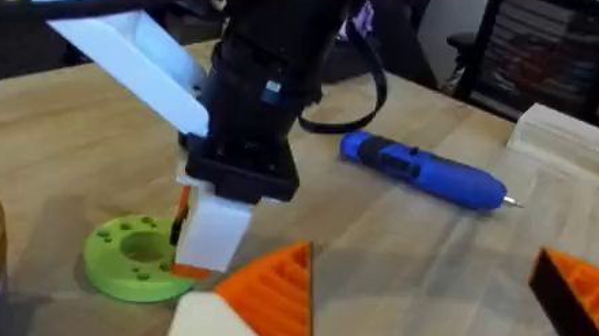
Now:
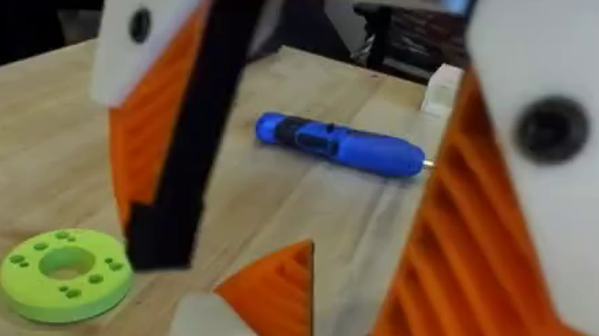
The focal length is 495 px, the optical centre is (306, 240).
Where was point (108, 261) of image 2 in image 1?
hidden
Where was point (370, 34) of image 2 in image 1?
[461, 66]
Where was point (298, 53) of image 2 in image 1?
[388, 76]
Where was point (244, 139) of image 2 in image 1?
[327, 152]
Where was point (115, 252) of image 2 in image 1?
hidden
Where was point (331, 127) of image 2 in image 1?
[414, 150]
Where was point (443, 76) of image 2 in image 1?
[533, 116]
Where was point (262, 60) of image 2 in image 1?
[350, 80]
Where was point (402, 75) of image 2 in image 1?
[489, 109]
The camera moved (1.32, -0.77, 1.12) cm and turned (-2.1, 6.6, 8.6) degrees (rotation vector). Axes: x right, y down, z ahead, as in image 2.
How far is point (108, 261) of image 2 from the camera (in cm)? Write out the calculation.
Match in image 1: hidden, so can't triangulate
Estimated depth ≈ 38.5 cm
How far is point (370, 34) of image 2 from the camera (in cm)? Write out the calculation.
Match in image 1: (461, 66)
Lens distortion: small
Corrected for the turn = (461, 66) rotated by (2.1, -6.6, -8.6) degrees = (374, 33)
Disparity in x = 374 − 370 = 4 px, too small to triangulate
Estimated depth ≈ 178.0 cm
